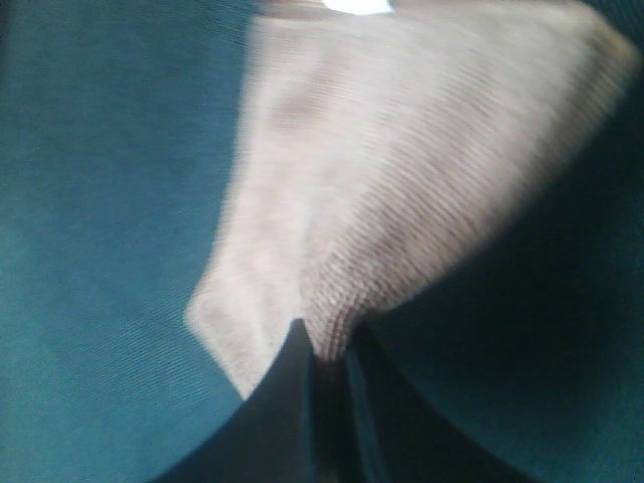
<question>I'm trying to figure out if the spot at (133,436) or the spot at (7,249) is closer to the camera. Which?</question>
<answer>The spot at (133,436).</answer>
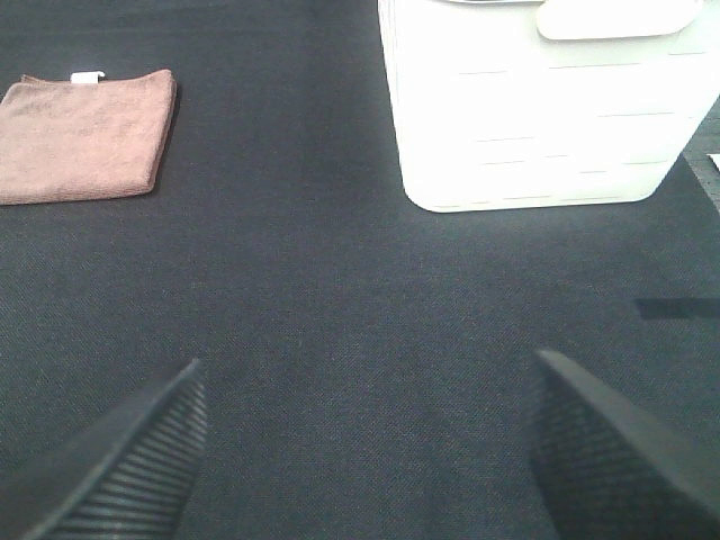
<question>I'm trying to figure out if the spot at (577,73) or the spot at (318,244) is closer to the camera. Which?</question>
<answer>The spot at (577,73).</answer>
